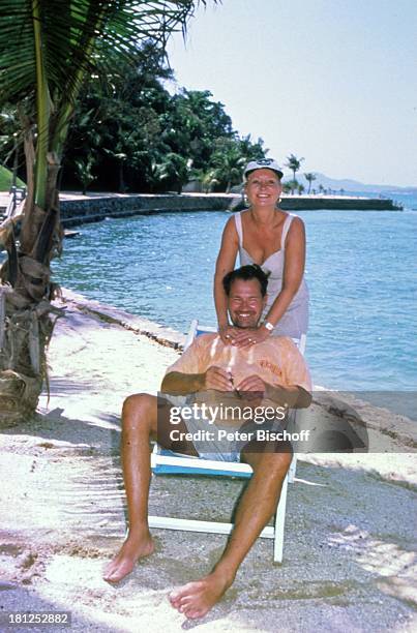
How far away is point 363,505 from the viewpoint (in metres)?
3.79

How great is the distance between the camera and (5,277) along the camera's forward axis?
183 inches

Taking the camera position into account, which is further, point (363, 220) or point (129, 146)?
point (363, 220)

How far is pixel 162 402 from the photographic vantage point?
318 cm

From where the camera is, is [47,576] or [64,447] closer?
[47,576]

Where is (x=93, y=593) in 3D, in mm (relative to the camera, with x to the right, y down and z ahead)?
(-397, 956, 2734)

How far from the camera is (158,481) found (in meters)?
3.97

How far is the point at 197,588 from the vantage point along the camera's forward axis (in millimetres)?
2682

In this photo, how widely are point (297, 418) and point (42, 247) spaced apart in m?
1.78

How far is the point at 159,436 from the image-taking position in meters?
3.22

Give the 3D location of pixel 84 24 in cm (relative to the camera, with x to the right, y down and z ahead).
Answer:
(-66, -156, 424)

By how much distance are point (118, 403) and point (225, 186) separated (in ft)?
179

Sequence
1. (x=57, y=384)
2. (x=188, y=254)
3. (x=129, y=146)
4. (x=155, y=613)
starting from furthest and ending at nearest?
(x=129, y=146)
(x=188, y=254)
(x=57, y=384)
(x=155, y=613)

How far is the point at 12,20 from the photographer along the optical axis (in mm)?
4105

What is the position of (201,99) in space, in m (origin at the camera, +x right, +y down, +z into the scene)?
(-0.65, -19.36, 70.75)

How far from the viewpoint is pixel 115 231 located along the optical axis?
3158 cm

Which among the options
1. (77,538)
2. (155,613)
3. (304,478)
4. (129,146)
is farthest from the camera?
(129,146)

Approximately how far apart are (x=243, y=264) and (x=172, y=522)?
144 cm

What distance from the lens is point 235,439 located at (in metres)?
3.25

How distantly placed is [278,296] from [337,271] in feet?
73.1

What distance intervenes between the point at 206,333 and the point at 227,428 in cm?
76

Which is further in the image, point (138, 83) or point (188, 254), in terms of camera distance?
point (188, 254)

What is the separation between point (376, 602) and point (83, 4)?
3293 millimetres
